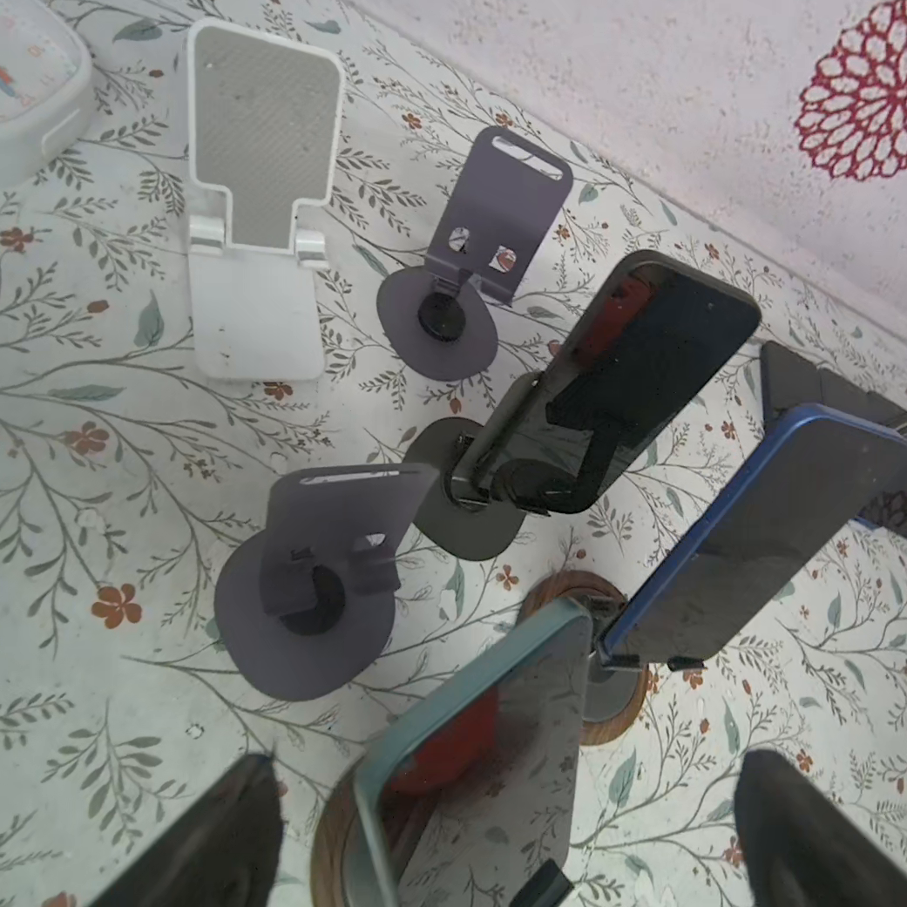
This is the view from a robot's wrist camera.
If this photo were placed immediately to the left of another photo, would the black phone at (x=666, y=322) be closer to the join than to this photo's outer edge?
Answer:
Yes
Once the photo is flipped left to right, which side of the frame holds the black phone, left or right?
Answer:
Left
